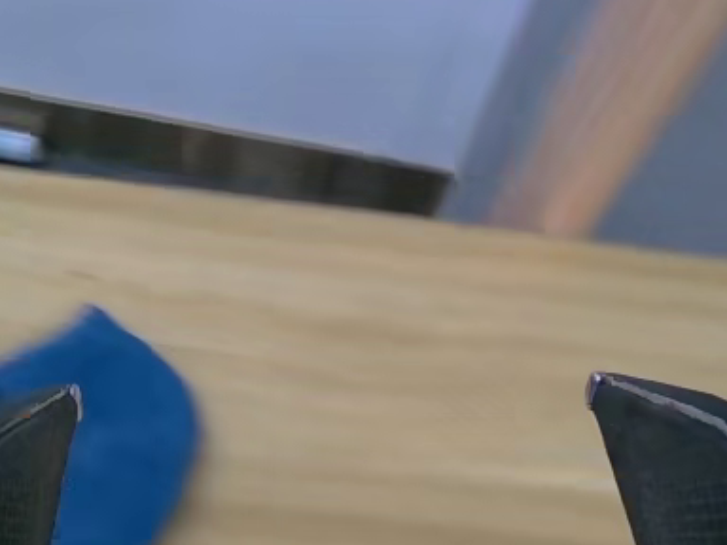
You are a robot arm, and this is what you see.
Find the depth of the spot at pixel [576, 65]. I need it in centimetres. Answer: 30.8 cm.
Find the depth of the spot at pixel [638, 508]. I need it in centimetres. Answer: 9.5 cm.
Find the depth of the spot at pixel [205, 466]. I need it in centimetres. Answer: 22.0 cm.
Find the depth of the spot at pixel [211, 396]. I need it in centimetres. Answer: 23.8 cm.
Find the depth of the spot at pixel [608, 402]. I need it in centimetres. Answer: 10.5 cm.
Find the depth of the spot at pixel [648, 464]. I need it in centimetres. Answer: 9.3 cm.
